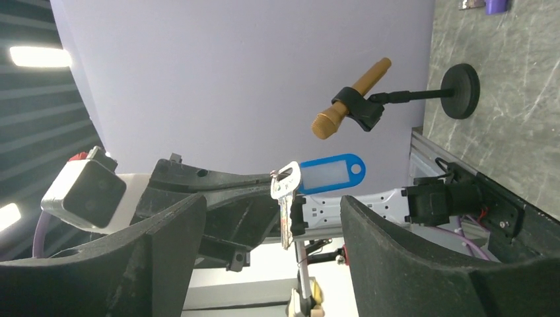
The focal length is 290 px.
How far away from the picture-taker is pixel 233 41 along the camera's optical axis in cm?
71.4

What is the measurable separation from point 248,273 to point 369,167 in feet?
9.38

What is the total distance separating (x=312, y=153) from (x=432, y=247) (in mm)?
757

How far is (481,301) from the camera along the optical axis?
0.151ft

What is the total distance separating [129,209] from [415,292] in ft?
0.75

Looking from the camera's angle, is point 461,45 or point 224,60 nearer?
point 461,45

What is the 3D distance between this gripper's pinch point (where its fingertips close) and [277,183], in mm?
37

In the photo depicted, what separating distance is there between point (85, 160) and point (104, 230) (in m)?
0.06

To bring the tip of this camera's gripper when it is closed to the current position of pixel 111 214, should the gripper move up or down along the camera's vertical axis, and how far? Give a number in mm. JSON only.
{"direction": "down", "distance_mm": 27}

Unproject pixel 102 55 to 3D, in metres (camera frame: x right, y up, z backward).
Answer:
(-0.470, 0.260, -0.728)

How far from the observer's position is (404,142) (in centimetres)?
82.4

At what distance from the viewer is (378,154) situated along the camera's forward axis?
836 millimetres

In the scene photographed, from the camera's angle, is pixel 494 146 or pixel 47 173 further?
pixel 47 173

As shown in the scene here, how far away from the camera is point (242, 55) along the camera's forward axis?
2.383 ft

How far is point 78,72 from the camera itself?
74.4 centimetres

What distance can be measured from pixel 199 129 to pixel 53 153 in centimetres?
222.4

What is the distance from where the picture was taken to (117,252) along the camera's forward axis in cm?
6.9

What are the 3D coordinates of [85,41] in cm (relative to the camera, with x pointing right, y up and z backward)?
(-50.4, 29.1, -71.5)

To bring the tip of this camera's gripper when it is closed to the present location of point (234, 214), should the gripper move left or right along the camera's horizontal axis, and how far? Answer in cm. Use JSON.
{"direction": "left", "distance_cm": 3.4}

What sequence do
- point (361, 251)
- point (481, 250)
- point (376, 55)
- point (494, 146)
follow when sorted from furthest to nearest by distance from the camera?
point (376, 55) → point (481, 250) → point (494, 146) → point (361, 251)

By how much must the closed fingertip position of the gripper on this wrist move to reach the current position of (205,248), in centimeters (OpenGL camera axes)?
(-6.1, -5.8, -9.0)

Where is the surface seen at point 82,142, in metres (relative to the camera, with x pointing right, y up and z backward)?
(-1.837, 0.129, -2.577)

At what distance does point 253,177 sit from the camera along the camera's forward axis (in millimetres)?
208

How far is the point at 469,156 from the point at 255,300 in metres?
3.25

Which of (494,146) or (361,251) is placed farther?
(494,146)

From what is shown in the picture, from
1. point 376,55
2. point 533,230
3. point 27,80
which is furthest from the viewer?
point 27,80

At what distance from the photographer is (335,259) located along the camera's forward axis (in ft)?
5.05
